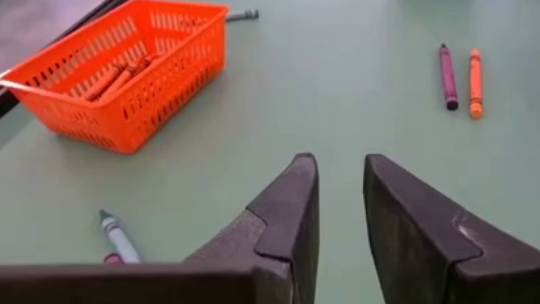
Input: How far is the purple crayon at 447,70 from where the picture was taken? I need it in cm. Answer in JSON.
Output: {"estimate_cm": 37.4}
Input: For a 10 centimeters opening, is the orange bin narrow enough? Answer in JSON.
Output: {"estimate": false}
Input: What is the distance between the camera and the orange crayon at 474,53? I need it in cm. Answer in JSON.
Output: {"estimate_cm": 38.8}
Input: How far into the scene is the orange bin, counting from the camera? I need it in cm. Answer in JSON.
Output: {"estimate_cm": 43.8}
